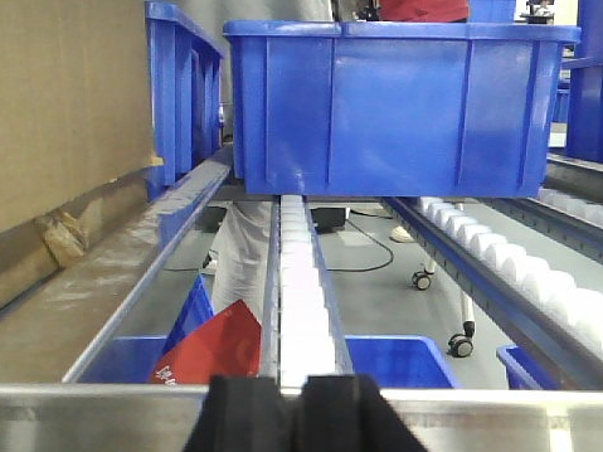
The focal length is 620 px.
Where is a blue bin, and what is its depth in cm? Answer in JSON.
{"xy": [399, 106], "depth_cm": 64.0}
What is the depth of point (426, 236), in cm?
58.7
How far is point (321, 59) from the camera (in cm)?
62.9
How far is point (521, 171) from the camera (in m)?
0.662
